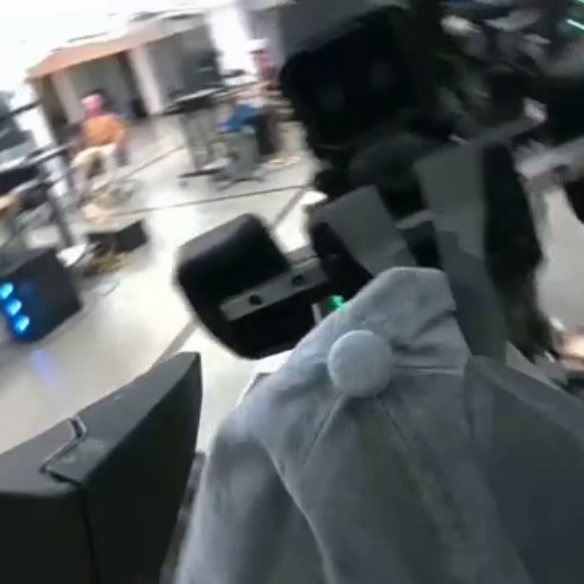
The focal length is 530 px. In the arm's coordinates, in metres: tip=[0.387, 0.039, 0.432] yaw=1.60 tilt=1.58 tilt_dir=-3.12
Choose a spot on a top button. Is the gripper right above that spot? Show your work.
Top button: pixel (359, 354)
Spot straight below the gripper: (379, 558)
Error right in the picture ≈ 0.006 m (measured in the arm's xy plane; from this camera angle, the point appears left of the landing spot)
Error up in the picture ≈ 0.020 m
Picture right, in the arm's axes = (cos(yaw), sin(yaw)) = (cos(1.60), sin(1.60)) = (-0.029, 1.000)
Picture up, in the arm's axes = (-sin(yaw), cos(yaw)) = (-1.000, -0.029)
Move = error right × picture right + error up × picture up = 0.006 × (-0.029, 1.000) + 0.020 × (-1.000, -0.029) = (-0.020, 0.005) m
New position = tip + move = (0.387, 0.039) + (-0.020, 0.005) = (0.367, 0.044) m
Length of the move = √((-0.020)² + 0.005²) = 0.021 m
Lined up (within 0.02 m)? 0.021 ≥ 0.02, so no
